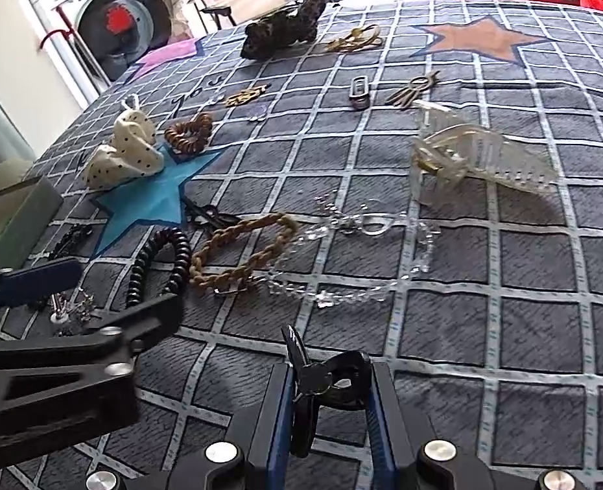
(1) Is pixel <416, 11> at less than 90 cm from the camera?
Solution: yes
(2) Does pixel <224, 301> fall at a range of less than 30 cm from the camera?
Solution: yes
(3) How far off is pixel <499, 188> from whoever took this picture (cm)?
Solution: 19.8 cm
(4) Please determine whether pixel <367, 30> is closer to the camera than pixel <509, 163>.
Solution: no
